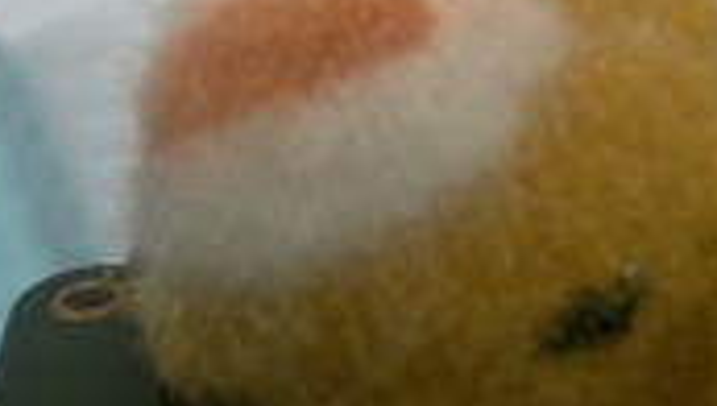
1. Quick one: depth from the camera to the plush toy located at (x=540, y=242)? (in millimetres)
60 mm or so.
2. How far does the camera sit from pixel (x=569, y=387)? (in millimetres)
63 mm, roughly.
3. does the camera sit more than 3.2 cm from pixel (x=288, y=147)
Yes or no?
yes
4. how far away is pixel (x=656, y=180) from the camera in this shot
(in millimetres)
The depth is 60 mm.
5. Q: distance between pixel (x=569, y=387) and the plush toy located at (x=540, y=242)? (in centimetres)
Approximately 1.1 cm.
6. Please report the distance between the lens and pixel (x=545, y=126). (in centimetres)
That's 6.0 cm.
